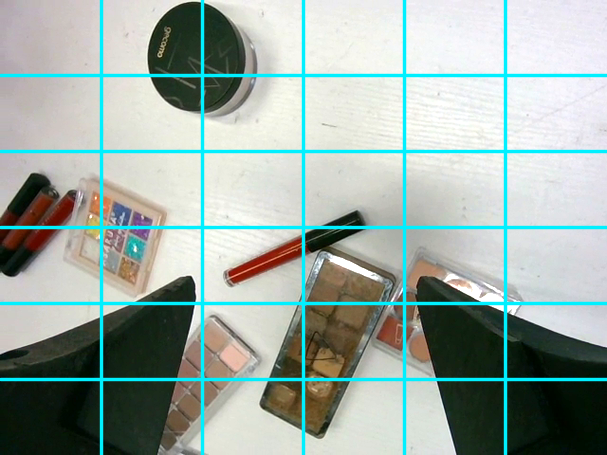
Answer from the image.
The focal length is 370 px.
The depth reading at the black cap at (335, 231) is 0.231 m.
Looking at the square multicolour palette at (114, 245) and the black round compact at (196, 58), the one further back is the square multicolour palette.
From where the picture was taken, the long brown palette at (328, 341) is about 0.250 m away.
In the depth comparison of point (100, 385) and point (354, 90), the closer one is point (100, 385).
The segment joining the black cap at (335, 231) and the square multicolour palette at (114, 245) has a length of 0.175 m.
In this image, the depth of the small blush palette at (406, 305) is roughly 0.233 m.
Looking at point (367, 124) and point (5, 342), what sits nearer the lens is point (367, 124).
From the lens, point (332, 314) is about 0.246 m away.
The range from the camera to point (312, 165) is 0.239 m.
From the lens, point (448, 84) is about 0.211 m away.
